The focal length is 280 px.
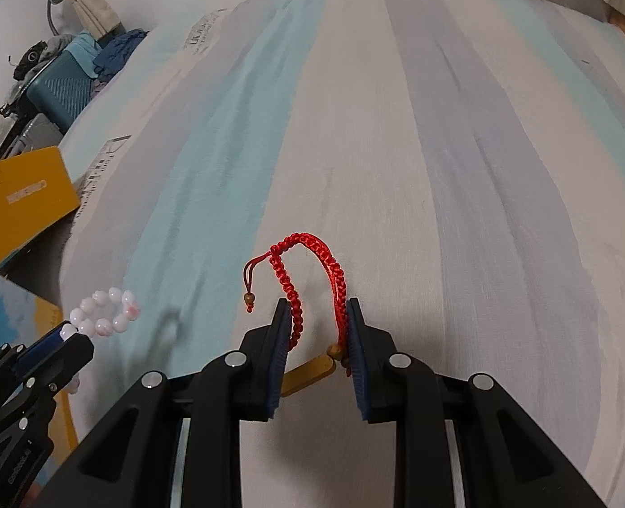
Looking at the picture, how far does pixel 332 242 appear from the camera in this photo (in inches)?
8.34

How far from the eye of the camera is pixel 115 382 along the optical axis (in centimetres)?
19.3

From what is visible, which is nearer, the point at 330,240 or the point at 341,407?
the point at 341,407

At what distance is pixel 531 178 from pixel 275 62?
411 mm

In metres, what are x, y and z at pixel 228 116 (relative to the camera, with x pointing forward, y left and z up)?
(0.328, 0.115, 0.184)

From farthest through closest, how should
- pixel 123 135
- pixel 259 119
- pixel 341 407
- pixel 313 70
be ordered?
pixel 123 135
pixel 313 70
pixel 259 119
pixel 341 407

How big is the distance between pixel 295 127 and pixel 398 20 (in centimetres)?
38.4

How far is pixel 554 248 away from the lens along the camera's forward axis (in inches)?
6.50

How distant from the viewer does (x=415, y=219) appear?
20.5 centimetres

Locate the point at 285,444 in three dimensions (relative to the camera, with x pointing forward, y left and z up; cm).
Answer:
(15.2, 1.9, -12.8)

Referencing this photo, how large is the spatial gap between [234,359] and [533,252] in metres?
0.222

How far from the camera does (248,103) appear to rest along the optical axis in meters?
0.331

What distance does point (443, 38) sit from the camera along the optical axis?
334mm

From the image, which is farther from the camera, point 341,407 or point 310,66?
point 310,66

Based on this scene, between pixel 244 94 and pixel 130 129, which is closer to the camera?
pixel 244 94

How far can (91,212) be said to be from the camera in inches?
12.32

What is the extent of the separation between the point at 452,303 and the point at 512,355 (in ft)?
0.200

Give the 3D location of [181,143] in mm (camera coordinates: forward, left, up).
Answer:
(325, 181, 149)

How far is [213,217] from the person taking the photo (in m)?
0.249

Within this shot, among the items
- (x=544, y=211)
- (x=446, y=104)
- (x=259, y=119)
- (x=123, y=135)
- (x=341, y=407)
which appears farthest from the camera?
(x=123, y=135)

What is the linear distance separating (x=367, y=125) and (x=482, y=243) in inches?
6.71

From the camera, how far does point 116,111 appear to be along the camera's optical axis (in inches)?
18.90

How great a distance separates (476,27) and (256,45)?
0.460 metres
